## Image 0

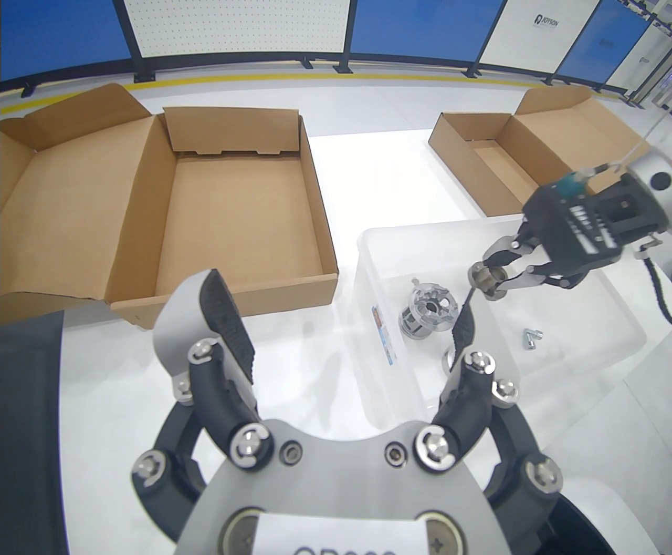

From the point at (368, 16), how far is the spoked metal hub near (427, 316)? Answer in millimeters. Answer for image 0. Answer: 2027 mm or so.
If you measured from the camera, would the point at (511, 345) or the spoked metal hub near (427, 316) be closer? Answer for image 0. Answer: The spoked metal hub near (427, 316) is closer to the camera.
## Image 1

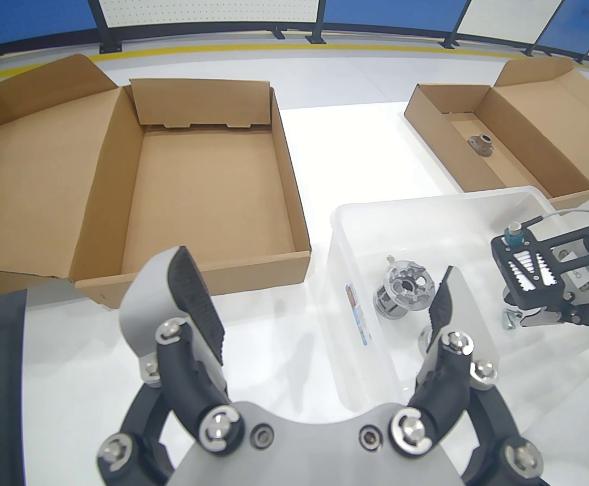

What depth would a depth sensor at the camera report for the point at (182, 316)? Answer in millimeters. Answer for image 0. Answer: It's about 86 mm away.
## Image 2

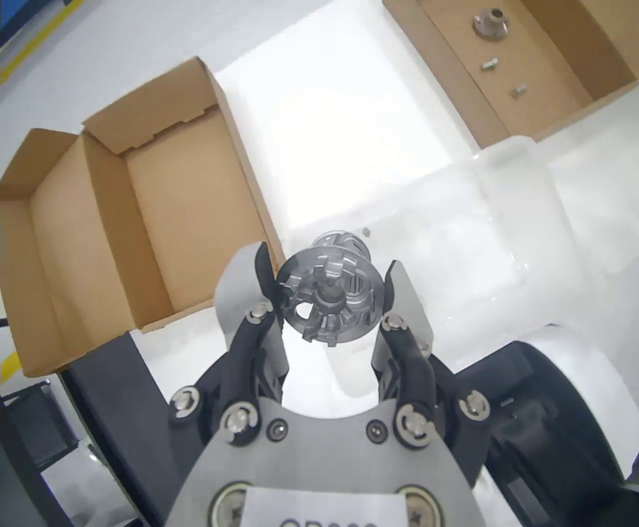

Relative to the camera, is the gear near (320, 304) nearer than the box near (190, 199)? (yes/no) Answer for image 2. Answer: yes
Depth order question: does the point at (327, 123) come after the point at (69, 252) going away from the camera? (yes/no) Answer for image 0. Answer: yes
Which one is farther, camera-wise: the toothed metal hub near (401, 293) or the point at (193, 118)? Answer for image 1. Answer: The farther one is the point at (193, 118).
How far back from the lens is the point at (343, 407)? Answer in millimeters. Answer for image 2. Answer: The depth is 356 mm.
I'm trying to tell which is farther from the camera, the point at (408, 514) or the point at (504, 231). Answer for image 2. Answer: The point at (504, 231) is the farther one.
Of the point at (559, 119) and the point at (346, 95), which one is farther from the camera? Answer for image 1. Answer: The point at (346, 95) is farther.
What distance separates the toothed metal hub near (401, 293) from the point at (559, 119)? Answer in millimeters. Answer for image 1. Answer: I get 561 mm.
